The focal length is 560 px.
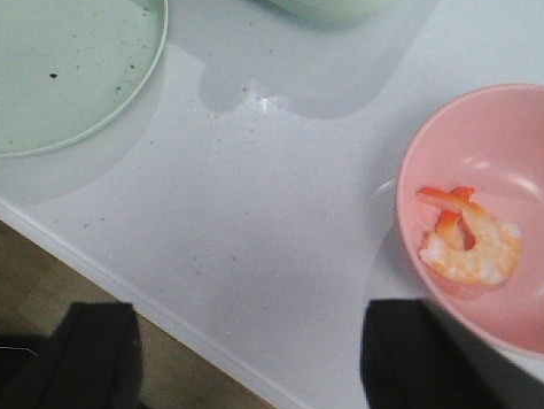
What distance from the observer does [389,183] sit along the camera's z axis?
340 millimetres

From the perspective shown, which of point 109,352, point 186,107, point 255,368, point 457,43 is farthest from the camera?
point 457,43

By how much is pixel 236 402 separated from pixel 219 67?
0.771m

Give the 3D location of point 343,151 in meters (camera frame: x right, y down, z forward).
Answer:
(0.043, -0.032, 0.343)

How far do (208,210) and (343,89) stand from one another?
0.116 metres

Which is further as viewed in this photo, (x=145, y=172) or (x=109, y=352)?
(x=145, y=172)

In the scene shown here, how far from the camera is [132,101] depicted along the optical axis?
34.0 cm

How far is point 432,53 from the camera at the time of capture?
369mm

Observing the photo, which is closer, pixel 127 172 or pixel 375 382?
pixel 375 382

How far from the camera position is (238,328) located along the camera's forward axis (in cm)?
30.6

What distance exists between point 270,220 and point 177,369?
75.0 centimetres

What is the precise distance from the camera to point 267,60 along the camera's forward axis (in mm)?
357

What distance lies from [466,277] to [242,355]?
0.408 ft

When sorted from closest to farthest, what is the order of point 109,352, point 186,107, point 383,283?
point 109,352 → point 383,283 → point 186,107

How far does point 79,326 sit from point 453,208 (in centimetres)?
25.4

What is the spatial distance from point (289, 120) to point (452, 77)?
0.357 ft

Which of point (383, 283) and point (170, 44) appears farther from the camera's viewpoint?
point (170, 44)

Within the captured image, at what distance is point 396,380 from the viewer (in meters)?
0.093

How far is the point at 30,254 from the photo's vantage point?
43.30 inches

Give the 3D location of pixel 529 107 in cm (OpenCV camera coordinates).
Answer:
(13.3, -5.0, 30.3)

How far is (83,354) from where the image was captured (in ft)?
0.296

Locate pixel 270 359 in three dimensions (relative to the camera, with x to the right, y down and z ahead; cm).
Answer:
(-0.1, 8.2, 30.2)

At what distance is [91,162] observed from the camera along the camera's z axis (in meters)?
0.325
